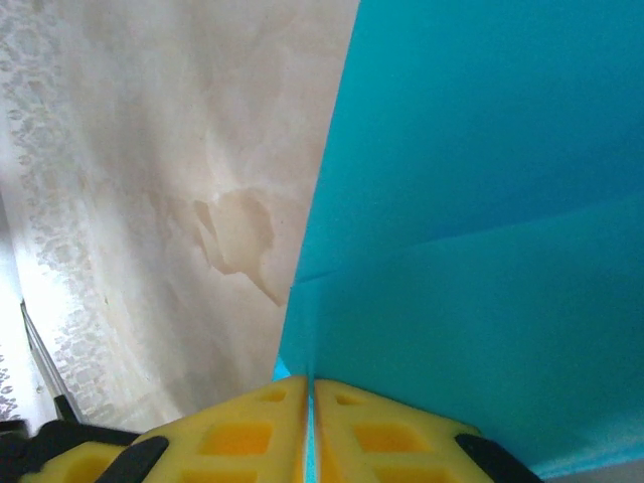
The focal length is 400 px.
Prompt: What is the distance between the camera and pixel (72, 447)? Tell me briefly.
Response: Estimated at 0.119m.

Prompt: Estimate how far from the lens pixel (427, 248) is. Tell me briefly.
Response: Maybe 0.065m.

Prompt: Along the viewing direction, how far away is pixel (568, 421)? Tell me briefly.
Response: Approximately 0.056m.

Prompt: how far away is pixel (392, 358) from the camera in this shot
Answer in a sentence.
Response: Pixel (392, 358) sits about 0.074m away.

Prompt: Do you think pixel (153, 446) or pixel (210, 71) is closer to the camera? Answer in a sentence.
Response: Pixel (153, 446) is in front.

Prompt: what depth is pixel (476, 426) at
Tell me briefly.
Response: Around 0.066m.

